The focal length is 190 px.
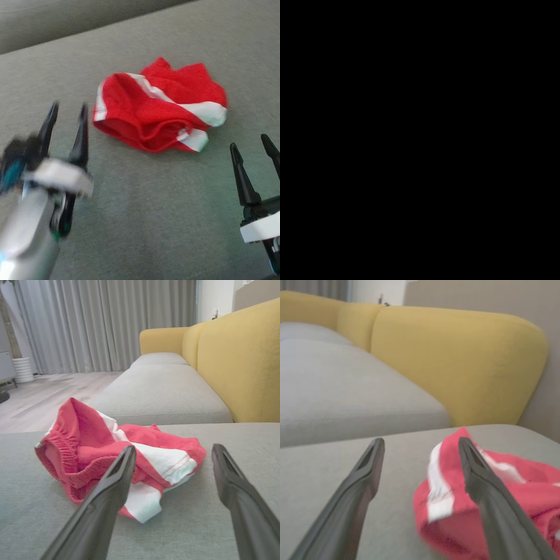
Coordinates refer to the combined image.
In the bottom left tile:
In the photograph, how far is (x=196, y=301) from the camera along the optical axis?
10.482ft

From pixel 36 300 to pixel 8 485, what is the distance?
13.450 ft

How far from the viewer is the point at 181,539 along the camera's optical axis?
0.607 ft

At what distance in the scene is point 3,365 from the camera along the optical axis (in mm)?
2725

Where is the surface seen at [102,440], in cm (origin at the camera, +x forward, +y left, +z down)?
(28.1, 5.2, 2.9)

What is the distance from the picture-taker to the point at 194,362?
1650 millimetres

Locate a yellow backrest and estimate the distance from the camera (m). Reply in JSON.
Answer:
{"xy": [279, 354], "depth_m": 0.480}

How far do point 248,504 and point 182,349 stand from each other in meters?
2.770

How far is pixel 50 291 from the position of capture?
11.335 ft

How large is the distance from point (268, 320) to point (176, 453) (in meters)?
0.541

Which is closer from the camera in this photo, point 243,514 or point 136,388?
point 243,514

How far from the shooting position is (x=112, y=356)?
370.1cm

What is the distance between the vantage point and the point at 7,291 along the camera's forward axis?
3.324 m

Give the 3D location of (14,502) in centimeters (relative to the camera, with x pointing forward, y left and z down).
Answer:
(26.4, 16.3, 10.8)

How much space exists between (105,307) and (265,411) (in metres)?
3.550

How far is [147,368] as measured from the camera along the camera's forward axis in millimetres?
1368

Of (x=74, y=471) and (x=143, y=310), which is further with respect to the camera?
(x=143, y=310)
